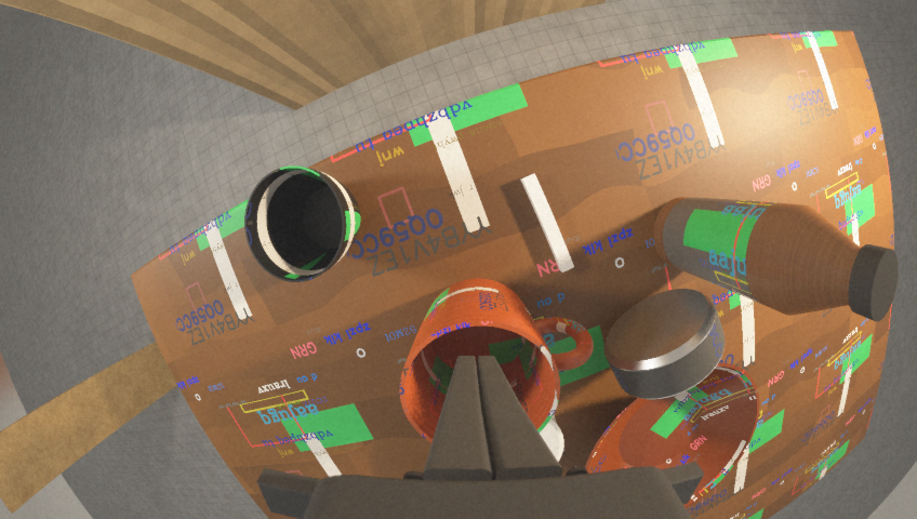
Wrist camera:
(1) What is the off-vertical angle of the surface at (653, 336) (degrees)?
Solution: About 0°
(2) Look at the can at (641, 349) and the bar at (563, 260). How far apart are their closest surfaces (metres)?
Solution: About 0.055 meters
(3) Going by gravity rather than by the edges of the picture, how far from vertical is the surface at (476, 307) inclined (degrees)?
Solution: About 0°
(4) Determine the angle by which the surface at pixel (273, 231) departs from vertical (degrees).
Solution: About 8°
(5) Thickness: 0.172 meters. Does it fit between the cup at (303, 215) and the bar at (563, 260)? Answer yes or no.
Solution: No
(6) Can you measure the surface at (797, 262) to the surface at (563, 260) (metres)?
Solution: About 0.156 meters
